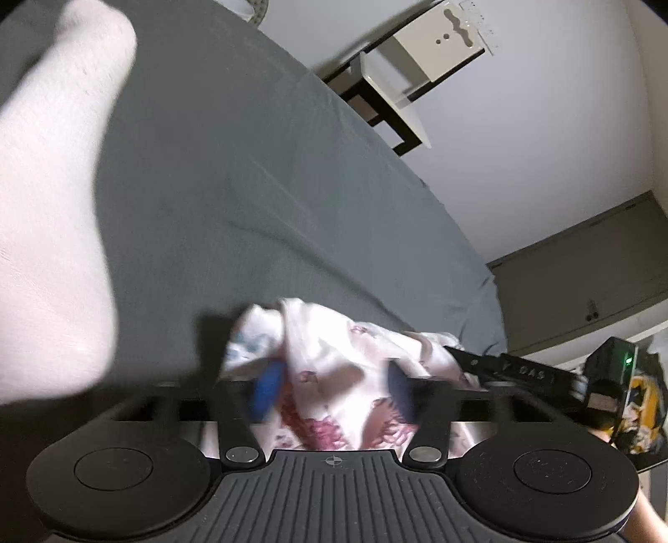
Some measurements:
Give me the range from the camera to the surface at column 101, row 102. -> 5.0 in.
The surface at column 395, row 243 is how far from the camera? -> 13.4 in.
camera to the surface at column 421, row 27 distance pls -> 39.2 in.
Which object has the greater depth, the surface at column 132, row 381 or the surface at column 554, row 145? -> The surface at column 554, row 145.
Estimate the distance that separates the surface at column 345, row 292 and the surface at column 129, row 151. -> 7.1 in.
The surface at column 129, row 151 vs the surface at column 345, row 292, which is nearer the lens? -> The surface at column 129, row 151.
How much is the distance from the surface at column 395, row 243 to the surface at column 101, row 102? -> 11.9 in.
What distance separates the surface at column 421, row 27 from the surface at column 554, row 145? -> 43.7 in.
